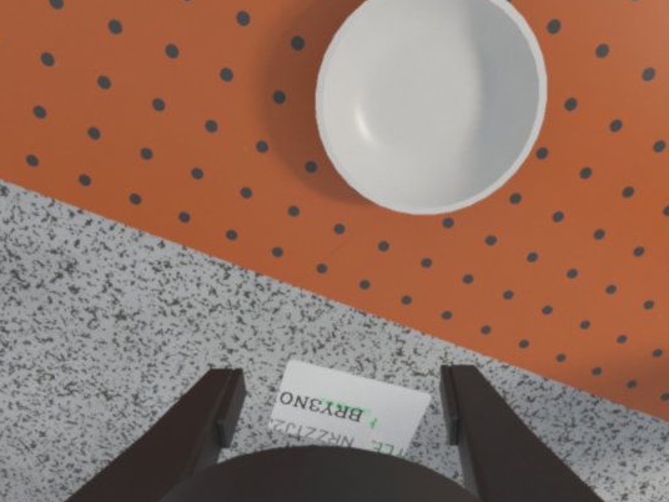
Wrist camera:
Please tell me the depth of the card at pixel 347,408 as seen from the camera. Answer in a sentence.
The camera sees the card at pixel 347,408 at a depth of 331 millimeters.
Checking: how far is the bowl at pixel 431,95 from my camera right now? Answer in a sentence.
From the look of it, the bowl at pixel 431,95 is 248 millimeters from the camera.
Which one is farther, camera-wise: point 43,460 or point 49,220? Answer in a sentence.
Of point 43,460 and point 49,220, the one with the larger depth is point 43,460.
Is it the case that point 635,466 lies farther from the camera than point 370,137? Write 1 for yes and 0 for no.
1
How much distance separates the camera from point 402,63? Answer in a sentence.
Point 402,63 sits 243 millimeters from the camera.
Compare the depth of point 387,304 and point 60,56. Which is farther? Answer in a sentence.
Given point 387,304 and point 60,56, the farther one from the lens is point 387,304.
